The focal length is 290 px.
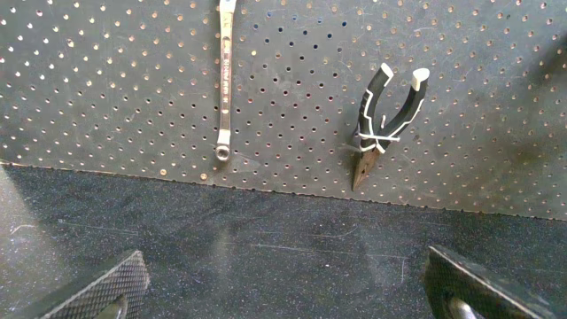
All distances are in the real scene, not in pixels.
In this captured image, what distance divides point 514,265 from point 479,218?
0.075m

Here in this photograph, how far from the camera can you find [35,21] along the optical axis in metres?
0.296

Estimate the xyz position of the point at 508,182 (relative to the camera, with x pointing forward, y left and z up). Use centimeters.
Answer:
(36.7, -29.9, -2.9)

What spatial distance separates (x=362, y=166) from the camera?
34.9 centimetres

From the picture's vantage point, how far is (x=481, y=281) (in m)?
0.068

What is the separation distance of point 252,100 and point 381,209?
0.213 metres

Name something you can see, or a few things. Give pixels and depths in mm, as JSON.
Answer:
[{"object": "wrench", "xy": [226, 81], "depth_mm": 311}, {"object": "pliers", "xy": [368, 110], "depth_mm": 302}]

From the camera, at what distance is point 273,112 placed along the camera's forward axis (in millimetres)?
332

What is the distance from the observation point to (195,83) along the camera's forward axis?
0.319 m

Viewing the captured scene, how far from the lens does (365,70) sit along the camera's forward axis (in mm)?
310

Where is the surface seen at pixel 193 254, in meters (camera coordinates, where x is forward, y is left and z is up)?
(0.278, 0.081, -0.092)

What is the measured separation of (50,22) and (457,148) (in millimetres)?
476

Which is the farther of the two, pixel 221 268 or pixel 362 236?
pixel 362 236

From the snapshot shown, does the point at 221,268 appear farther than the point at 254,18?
No

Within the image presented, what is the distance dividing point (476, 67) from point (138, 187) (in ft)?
1.349

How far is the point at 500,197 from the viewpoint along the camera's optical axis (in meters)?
0.377

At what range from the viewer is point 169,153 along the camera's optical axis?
356mm
